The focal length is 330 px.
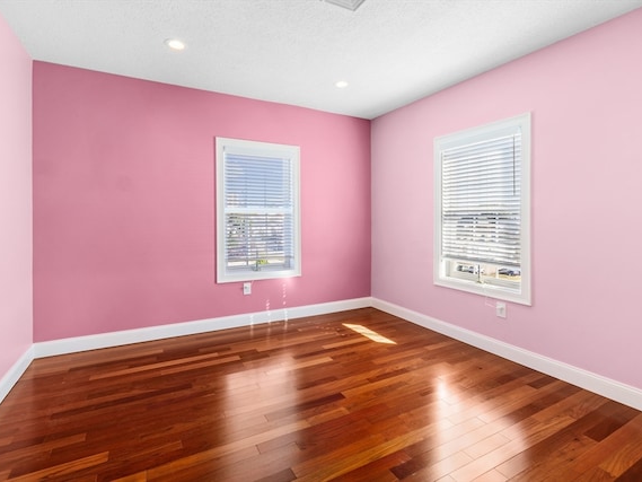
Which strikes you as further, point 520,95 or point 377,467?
point 520,95

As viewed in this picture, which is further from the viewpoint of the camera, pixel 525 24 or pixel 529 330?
pixel 529 330

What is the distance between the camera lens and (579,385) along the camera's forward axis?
8.38ft

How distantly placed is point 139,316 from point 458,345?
3284 mm

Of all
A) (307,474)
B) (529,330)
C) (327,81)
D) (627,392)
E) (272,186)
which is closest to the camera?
(307,474)

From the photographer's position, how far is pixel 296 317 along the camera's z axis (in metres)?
4.25

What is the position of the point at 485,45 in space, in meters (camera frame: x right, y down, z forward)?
(1.34, -1.59, 2.72)

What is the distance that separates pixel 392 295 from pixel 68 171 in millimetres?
3878

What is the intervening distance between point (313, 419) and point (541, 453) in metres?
1.27

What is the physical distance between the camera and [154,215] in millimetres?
3433

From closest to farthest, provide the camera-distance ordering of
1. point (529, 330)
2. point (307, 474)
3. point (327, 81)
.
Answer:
point (307, 474), point (529, 330), point (327, 81)

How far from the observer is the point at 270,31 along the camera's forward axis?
2.52 meters

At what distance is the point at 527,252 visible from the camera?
289cm

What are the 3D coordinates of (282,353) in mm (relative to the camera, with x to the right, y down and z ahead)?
(-367, 1072, 3130)

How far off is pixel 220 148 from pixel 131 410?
2.67 m

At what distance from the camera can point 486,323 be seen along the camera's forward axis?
128 inches

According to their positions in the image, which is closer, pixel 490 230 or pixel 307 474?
pixel 307 474

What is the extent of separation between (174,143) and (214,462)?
3009 millimetres

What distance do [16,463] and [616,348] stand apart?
3.75 m

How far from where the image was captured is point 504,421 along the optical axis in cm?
210

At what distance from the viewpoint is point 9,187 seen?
2.44 meters

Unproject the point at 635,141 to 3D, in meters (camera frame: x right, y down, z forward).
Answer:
(2.12, -0.67, 2.27)

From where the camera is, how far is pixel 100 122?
3.17 m
